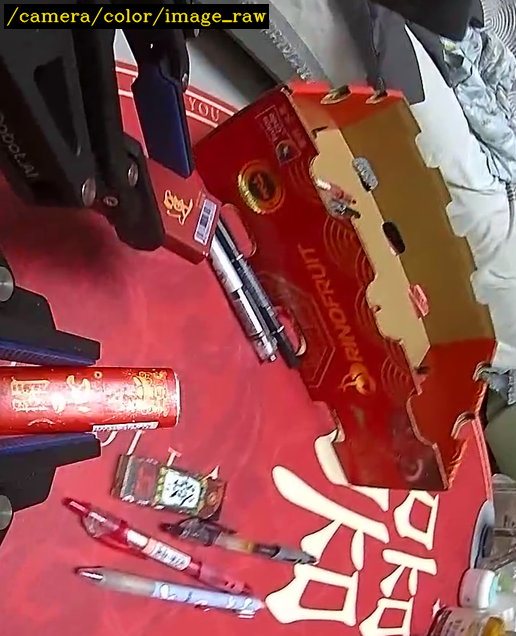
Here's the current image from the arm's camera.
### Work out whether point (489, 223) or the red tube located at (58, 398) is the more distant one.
Point (489, 223).

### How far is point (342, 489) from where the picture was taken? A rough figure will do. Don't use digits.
Thirteen inches.

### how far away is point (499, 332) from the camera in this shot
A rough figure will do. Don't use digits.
Fifty-three inches.

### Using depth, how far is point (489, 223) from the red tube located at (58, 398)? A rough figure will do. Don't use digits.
Forty-eight inches.

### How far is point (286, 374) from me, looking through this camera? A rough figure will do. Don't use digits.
Twelve inches.

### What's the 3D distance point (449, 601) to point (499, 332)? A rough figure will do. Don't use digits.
Forty-two inches.

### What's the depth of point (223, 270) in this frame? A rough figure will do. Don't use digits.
Eleven inches.

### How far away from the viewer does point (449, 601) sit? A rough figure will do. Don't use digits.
Twenty inches.

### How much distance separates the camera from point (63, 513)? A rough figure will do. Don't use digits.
Seven inches.

